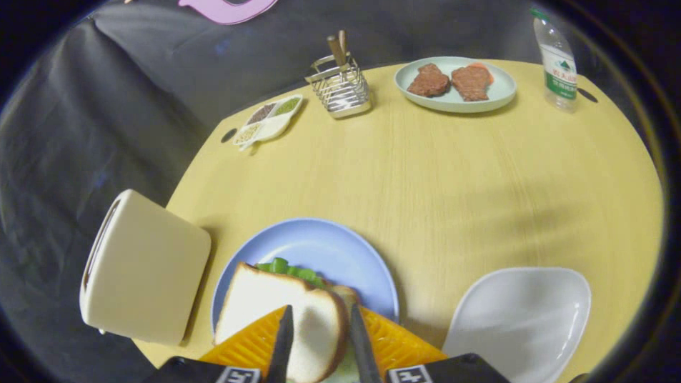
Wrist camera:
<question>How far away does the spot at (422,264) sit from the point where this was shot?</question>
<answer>7.8 inches</answer>
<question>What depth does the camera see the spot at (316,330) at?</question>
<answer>4.6 inches</answer>
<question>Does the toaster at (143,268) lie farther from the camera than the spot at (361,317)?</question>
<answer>Yes</answer>
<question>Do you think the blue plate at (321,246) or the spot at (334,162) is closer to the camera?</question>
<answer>The blue plate at (321,246)</answer>
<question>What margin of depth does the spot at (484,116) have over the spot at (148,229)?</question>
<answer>2.1 inches</answer>
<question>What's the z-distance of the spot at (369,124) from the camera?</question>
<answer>13.7 inches</answer>
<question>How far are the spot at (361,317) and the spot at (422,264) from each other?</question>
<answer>4.2 inches</answer>
